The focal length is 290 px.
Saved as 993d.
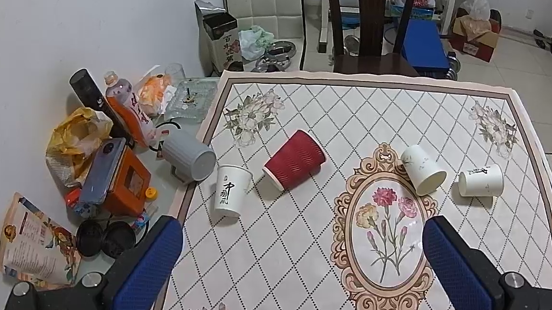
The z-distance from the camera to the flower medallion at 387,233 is 53.9 centimeters.
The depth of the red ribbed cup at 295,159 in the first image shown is 58.4 centimeters.
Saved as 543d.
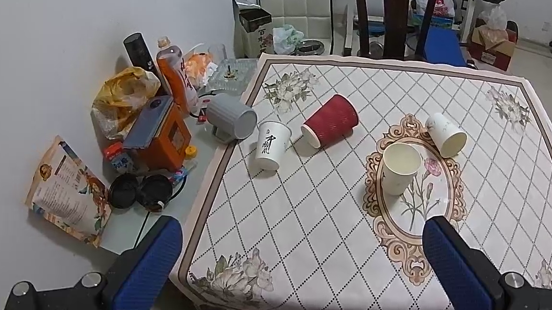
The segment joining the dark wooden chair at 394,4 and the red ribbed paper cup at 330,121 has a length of 100.6 centimeters.
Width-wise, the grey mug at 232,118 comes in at 13.2 centimeters.
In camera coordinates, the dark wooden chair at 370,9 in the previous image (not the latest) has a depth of 127.5 centimeters.
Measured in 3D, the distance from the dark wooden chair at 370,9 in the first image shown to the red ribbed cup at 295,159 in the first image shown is 99.8 centimeters.
